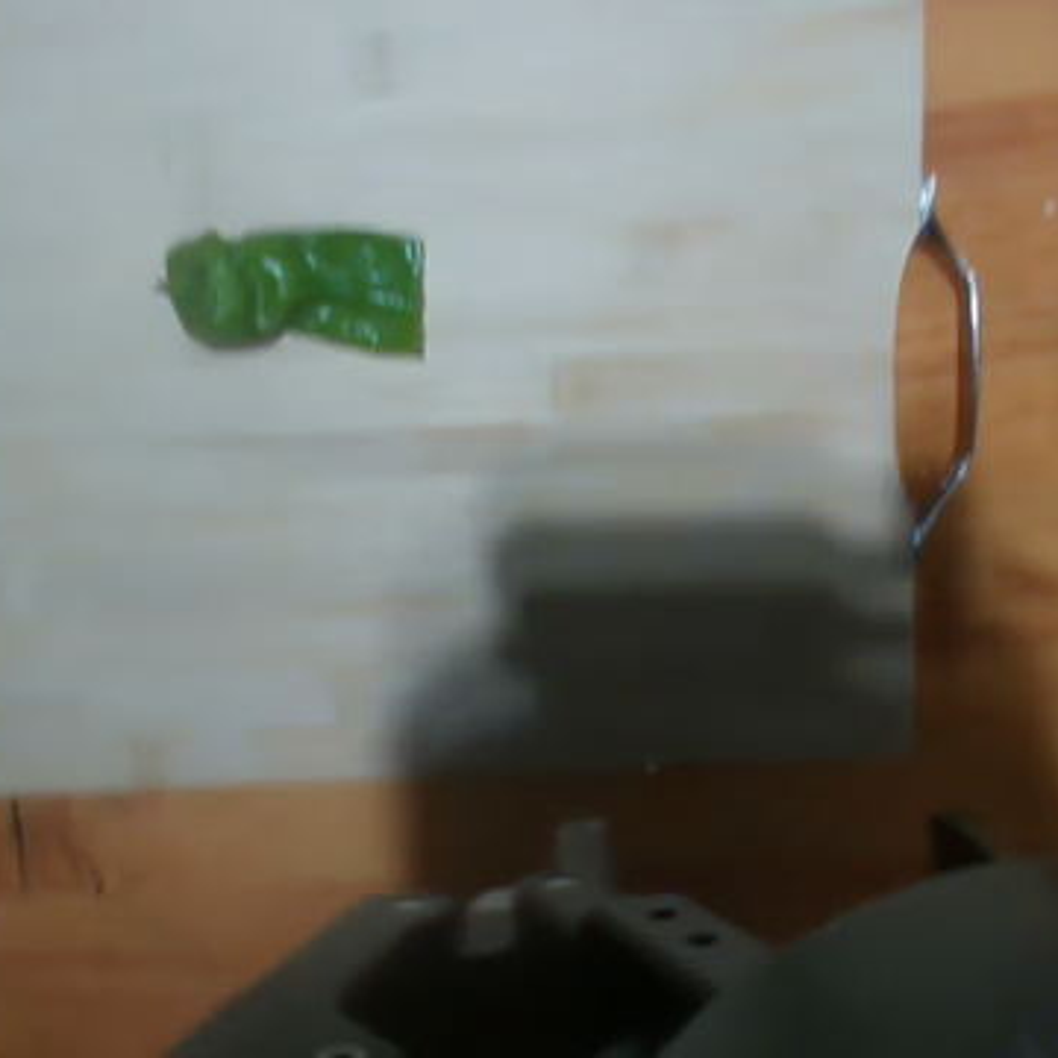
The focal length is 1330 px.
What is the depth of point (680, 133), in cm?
38.7
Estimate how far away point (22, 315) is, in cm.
38.9
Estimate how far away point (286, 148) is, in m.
0.384
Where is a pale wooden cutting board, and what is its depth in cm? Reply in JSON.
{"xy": [160, 556], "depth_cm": 40.3}
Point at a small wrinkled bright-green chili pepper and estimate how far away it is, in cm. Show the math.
Pixel: (324, 283)
Opposite edges: (166, 292), (421, 292)
Size in pixels = 421 - 166 = 255 px
True size ≈ 7.2 cm
Distance from the camera = focal length × true size / size in pixels = 1330 × 7.2 / 255 = 37.6 cm
